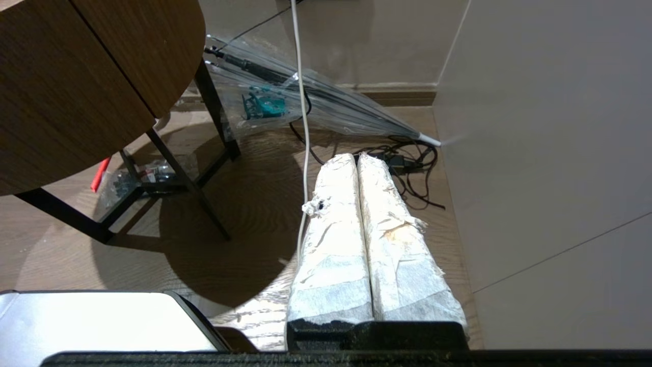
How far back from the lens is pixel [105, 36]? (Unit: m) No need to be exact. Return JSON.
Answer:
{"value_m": 0.27}
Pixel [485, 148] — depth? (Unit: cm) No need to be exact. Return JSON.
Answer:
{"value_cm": 60}
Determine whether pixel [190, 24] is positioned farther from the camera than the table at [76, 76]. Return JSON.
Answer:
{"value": true}
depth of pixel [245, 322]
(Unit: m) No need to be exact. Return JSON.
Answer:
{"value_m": 0.69}
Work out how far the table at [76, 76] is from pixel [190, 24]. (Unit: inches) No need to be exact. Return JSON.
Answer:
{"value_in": 5}
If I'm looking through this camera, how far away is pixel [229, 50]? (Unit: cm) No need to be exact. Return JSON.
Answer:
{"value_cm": 73}
